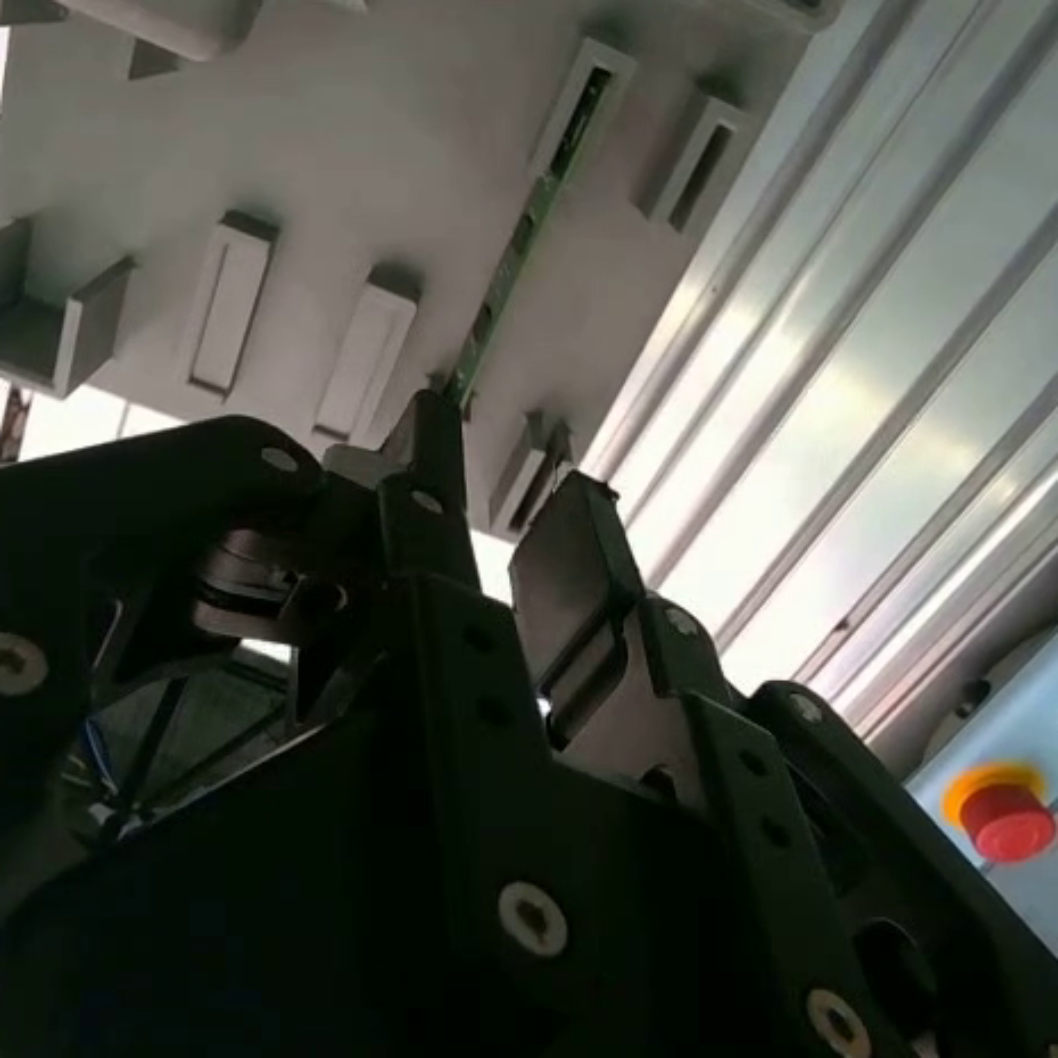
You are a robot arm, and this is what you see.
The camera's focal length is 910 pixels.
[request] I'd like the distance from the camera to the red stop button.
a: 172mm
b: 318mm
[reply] b: 318mm
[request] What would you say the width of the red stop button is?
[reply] 27mm
